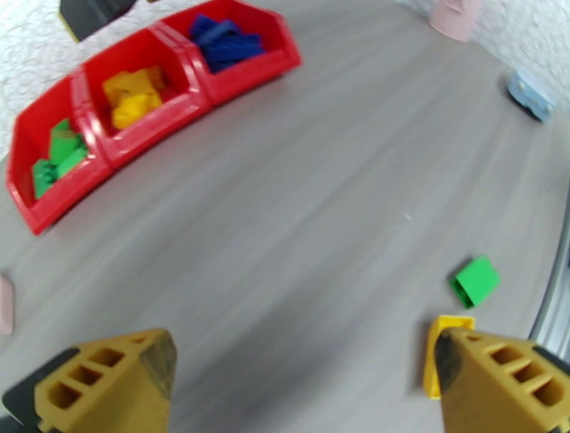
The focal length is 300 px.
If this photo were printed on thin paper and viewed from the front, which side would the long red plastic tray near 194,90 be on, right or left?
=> Left
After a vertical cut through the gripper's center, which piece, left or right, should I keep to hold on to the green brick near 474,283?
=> Right
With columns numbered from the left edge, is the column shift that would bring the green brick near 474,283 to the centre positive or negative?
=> Negative
